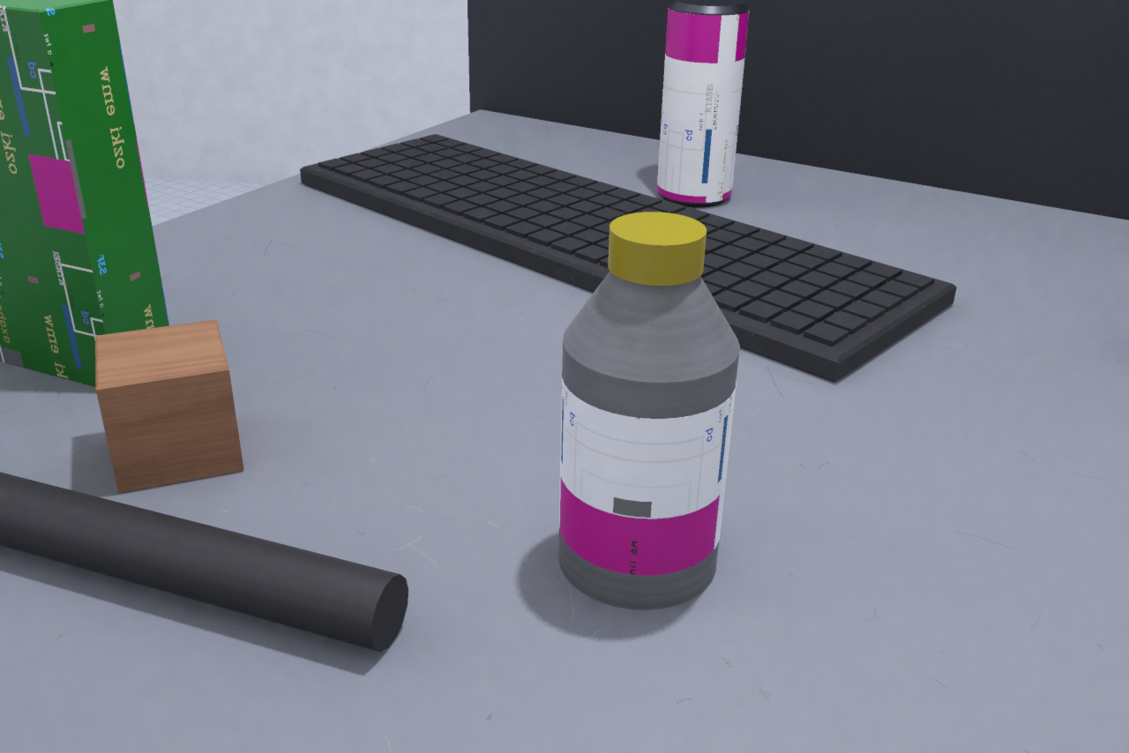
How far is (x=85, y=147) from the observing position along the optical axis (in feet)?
1.45

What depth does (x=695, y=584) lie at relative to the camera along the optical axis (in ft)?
1.20

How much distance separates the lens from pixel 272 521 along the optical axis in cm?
40.3

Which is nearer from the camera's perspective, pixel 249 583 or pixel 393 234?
pixel 249 583

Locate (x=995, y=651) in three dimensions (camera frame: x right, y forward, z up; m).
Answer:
(0.141, 0.347, -0.090)

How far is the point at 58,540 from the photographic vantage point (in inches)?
14.24

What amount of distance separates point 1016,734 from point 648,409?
0.15 meters

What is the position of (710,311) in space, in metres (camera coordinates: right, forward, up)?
(0.046, 0.331, 0.020)

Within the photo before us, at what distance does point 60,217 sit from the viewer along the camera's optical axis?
1.485ft

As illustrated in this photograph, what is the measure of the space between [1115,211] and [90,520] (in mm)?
677

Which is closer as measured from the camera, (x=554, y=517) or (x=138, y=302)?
(x=554, y=517)

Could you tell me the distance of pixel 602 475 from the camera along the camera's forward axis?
34.1 cm

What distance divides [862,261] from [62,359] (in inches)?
16.70

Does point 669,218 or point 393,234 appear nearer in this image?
point 669,218

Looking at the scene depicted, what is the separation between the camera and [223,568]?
1.125ft

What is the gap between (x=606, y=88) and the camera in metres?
0.90

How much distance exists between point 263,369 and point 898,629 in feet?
1.03
